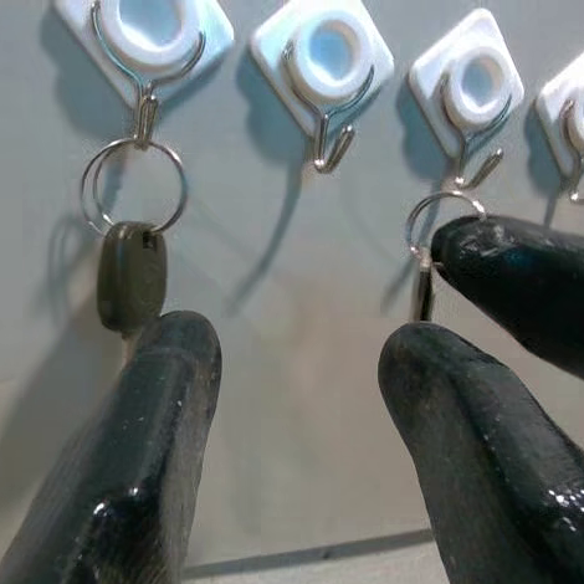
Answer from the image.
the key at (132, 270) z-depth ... 14 centimeters.
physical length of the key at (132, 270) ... 3 centimeters.
